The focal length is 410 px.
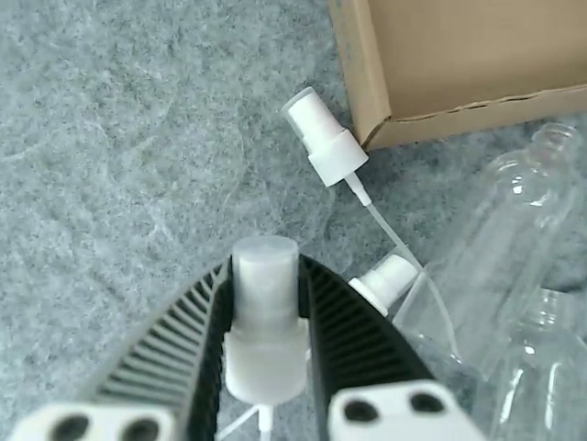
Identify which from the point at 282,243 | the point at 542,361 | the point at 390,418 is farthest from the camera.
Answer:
the point at 542,361

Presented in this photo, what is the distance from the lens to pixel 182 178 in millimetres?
218

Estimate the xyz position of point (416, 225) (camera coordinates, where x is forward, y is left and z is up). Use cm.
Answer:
(21.3, -6.4, -0.1)

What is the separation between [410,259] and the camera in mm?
212

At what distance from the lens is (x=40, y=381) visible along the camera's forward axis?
0.687 ft

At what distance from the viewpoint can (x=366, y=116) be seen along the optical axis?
7.32 inches

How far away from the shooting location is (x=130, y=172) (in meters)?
0.219

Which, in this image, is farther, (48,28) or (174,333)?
(48,28)

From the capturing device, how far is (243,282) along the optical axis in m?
0.122

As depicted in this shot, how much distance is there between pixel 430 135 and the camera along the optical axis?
0.209m

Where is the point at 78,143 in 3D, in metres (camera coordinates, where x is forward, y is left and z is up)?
(0.222, 0.115, 0.042)

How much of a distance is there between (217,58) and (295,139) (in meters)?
0.061

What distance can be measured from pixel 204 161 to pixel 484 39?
0.540ft

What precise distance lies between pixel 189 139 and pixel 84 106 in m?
0.060

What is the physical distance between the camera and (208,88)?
0.728ft

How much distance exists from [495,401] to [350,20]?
19.6 cm

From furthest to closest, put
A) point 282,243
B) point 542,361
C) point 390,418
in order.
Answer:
point 542,361 > point 282,243 > point 390,418

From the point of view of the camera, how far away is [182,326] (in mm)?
100

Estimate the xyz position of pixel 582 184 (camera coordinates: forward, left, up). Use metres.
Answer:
(0.211, -0.148, 0.020)

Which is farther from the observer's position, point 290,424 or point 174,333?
point 290,424

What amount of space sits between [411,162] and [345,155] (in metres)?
0.041

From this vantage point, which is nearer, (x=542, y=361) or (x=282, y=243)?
(x=282, y=243)

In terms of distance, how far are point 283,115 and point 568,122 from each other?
0.483 feet
